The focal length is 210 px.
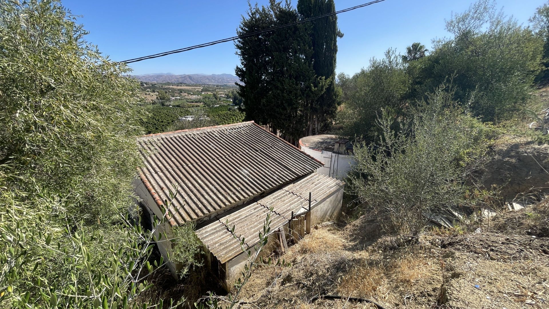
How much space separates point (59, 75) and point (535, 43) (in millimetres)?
20532

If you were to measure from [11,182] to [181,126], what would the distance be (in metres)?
16.8

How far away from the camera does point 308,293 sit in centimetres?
468

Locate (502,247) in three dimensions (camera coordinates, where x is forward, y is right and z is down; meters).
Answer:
(4.70, 5.14, 2.09)

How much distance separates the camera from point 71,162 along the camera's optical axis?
325cm

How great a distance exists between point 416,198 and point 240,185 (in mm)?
5315

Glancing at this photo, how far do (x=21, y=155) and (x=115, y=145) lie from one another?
1.37 metres

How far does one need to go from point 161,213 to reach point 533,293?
27.3 feet

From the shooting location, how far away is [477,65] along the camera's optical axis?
11.8 m

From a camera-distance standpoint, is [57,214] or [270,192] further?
[270,192]

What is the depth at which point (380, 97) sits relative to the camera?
1377 cm

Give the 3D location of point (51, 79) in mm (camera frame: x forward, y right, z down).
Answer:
(2764, -2955, -993)

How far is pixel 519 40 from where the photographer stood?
11422mm

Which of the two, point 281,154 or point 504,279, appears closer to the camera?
point 504,279

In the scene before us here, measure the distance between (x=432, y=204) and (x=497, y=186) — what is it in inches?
241

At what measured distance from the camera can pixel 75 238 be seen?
1.65m

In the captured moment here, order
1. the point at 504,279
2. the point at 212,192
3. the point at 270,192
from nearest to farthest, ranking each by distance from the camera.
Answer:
the point at 504,279 < the point at 212,192 < the point at 270,192

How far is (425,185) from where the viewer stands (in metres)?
4.67

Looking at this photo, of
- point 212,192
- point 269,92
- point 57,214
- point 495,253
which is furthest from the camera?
point 269,92

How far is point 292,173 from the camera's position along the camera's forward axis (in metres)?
9.05

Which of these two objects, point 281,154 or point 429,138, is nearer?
point 429,138

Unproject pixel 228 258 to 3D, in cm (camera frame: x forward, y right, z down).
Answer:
(538, -119, 269)

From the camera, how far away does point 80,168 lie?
11.4ft
